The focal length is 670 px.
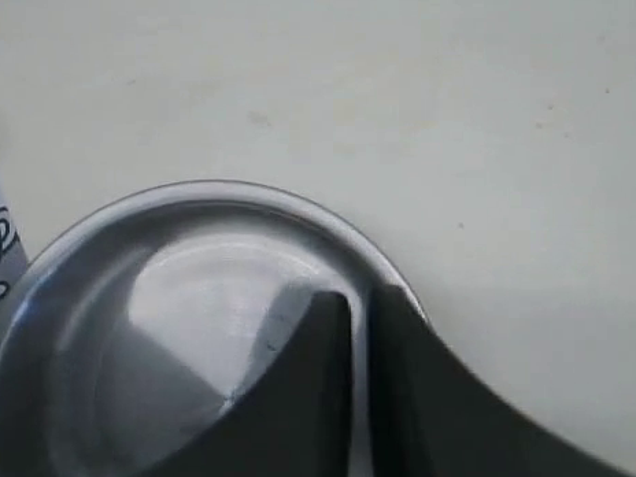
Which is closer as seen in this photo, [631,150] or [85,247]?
[85,247]

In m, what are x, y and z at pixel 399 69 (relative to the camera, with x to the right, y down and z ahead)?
(0.037, -0.077, 0.300)

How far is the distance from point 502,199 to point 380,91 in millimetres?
73

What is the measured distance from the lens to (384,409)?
9.8 cm

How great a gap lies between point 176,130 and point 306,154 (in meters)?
0.060

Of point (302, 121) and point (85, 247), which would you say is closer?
point (85, 247)

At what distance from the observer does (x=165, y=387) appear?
0.986 ft

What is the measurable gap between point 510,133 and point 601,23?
0.064 metres

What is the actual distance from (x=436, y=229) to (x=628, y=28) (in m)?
0.125

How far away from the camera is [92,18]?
0.305 meters

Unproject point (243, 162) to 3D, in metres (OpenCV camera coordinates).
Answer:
(-0.034, -0.034, 0.302)

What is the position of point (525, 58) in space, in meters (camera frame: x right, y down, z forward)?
(0.093, -0.081, 0.297)

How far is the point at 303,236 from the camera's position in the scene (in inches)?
11.48

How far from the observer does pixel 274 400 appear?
8.2cm

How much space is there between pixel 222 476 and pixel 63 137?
0.272m

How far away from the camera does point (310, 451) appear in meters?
0.069

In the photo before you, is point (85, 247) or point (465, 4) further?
point (465, 4)

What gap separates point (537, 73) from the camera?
0.297 meters

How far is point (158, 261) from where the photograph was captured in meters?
0.301

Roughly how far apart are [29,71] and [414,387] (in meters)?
0.281

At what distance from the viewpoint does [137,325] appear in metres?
0.302
